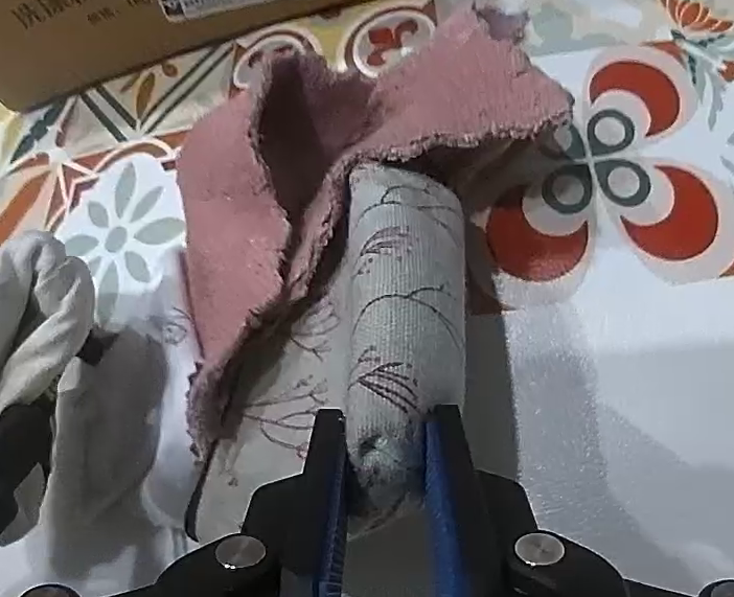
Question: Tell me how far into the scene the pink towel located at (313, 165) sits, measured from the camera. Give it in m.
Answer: About 0.180 metres.

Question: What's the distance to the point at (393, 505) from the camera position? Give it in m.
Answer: Looks like 0.115 metres.

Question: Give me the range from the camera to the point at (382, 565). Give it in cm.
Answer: Its depth is about 17.1 centimetres.

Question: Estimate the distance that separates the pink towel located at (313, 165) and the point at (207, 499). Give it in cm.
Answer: I get 9.5 centimetres.

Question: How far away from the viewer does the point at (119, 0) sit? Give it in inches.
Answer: Depth: 9.3 inches.

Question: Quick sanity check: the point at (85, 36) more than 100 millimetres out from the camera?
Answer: Yes

